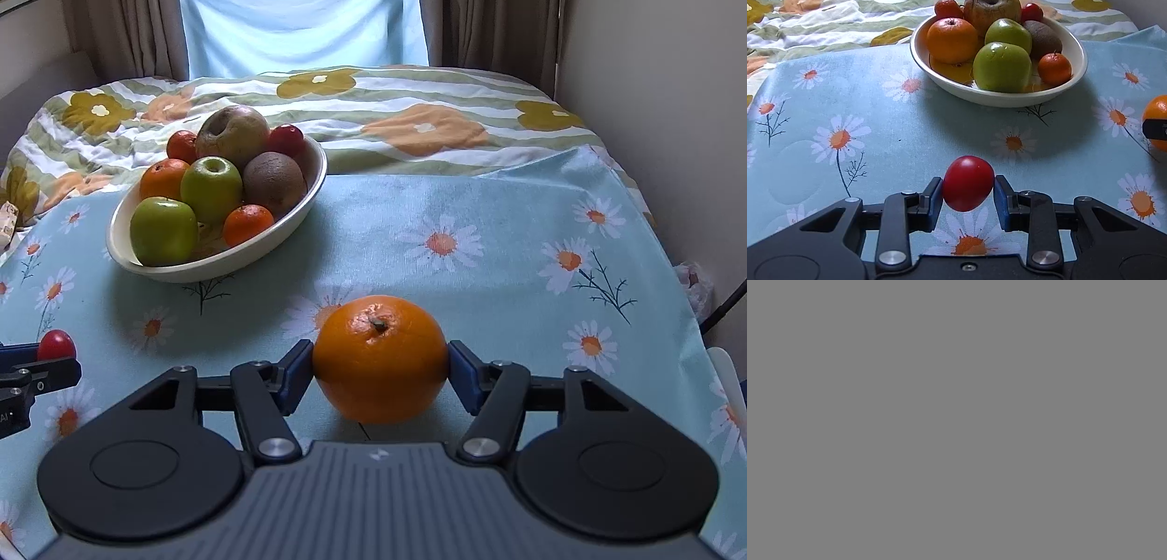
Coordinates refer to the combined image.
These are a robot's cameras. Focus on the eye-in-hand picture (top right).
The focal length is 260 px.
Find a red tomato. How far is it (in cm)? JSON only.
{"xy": [968, 183], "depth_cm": 13.5}
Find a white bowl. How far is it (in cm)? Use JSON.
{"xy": [1079, 57], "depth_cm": 26.6}
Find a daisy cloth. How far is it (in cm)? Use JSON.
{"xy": [890, 120], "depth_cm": 23.8}
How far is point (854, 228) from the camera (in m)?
0.080
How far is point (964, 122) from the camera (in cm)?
23.8
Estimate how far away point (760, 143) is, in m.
0.210
